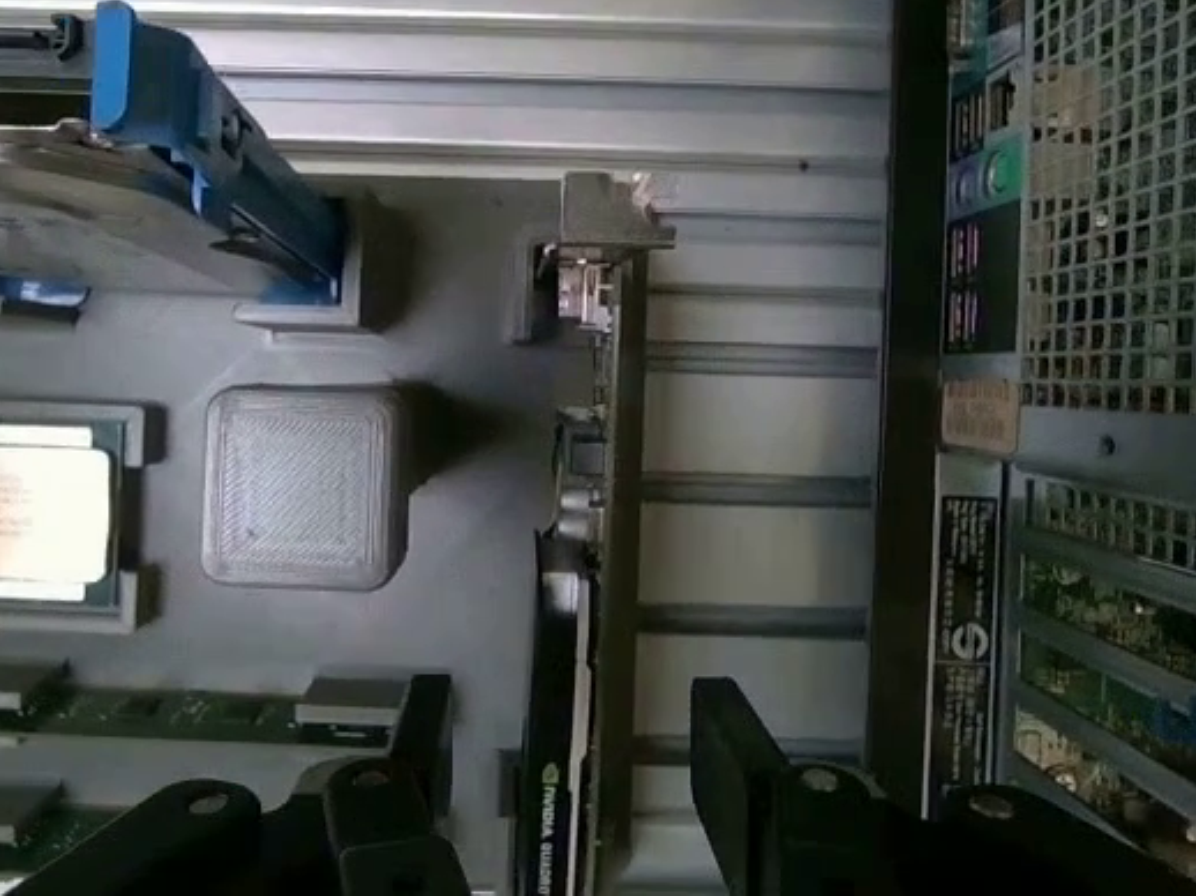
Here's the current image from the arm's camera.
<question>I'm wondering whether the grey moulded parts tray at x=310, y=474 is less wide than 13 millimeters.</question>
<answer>No.</answer>
